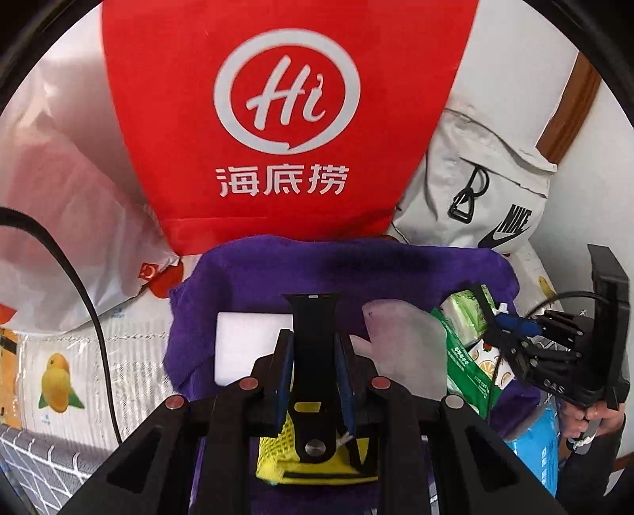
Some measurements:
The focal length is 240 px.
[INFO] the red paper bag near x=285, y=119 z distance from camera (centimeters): 12.4
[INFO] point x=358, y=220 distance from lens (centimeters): 21.6
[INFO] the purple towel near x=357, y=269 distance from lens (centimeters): 22.2
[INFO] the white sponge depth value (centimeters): 15.3
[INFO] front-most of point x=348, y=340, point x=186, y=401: point x=186, y=401
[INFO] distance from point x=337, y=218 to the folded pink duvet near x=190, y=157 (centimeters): folded pink duvet not visible
